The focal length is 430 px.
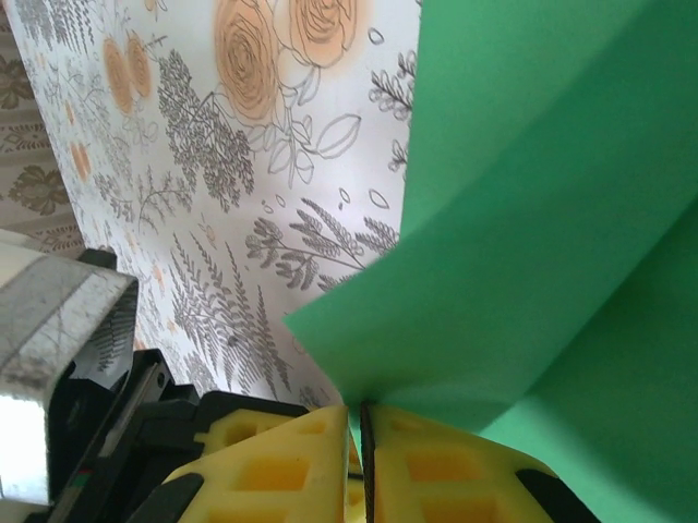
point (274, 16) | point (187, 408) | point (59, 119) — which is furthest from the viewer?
point (59, 119)

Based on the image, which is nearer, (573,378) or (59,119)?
(573,378)

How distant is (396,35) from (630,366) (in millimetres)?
77

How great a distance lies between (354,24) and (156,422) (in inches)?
5.16

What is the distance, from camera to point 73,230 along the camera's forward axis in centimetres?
61.7

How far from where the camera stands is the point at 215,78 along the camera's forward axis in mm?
153

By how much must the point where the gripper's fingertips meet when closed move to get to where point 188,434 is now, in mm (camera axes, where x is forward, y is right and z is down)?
(42, -54, 20)

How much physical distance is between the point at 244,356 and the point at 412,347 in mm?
160

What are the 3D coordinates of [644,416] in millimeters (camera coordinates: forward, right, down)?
(69, 48, 26)

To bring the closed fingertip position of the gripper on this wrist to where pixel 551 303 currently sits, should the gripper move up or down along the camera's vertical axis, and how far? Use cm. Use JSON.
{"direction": "up", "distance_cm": 2.9}

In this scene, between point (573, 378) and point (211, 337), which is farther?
point (211, 337)

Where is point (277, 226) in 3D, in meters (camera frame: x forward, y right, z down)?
(0.151, -0.026, -0.012)

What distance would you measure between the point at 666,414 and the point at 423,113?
6.8cm

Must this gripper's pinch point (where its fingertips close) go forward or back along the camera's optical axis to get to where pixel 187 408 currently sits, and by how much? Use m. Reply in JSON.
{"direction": "forward", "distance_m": 0.051}

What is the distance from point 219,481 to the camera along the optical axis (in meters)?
0.061

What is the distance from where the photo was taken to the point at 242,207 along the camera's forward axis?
16.8 centimetres

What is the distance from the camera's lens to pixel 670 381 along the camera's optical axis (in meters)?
0.065

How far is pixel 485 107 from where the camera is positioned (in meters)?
0.073

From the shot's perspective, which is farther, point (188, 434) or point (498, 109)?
point (188, 434)

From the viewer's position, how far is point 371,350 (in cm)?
7.9

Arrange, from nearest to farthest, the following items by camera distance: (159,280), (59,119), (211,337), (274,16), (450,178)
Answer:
(450,178) → (274,16) → (211,337) → (159,280) → (59,119)

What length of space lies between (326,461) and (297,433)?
1.2 centimetres

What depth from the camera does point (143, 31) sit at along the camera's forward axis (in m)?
0.190

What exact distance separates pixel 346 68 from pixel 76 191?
1.552ft

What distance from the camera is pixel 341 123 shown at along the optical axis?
11.0cm

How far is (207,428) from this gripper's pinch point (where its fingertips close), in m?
0.069

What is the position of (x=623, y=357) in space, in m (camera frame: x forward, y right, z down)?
(0.069, 0.045, 0.016)
